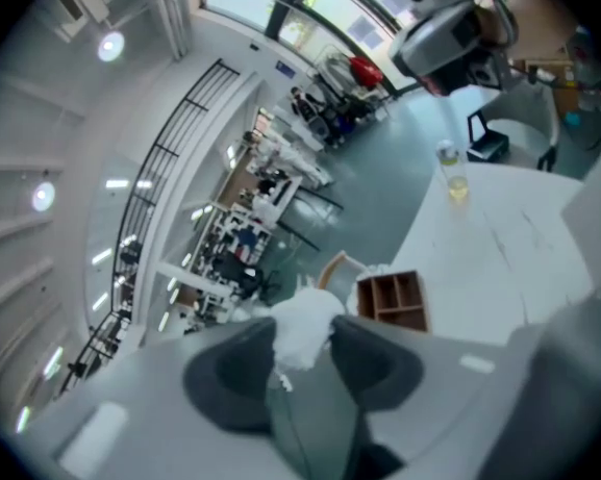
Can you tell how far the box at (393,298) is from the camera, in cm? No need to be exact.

about 40 cm

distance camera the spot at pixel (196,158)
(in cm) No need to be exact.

about 269 cm

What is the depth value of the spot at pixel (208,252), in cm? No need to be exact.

about 355 cm

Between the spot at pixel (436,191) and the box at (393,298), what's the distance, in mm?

about 389 mm

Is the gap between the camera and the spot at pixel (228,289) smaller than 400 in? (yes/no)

yes

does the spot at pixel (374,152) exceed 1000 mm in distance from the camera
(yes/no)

yes

